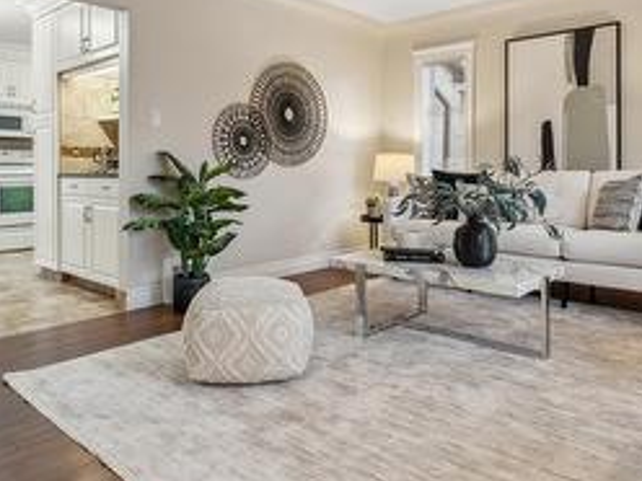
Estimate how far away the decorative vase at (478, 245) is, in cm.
289.6
